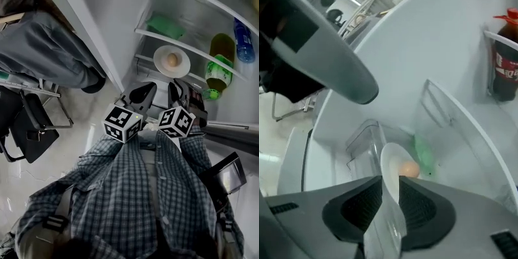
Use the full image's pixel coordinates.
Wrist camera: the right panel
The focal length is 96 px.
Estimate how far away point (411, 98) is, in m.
0.234
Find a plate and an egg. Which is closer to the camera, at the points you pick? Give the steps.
Plate: at (390, 158), depth: about 20.1 cm
Egg: at (408, 169), depth: about 17.8 cm
Compare the depths: 17.8 < 20.1
Answer: egg
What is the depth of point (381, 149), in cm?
20.7
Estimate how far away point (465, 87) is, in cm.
24.5
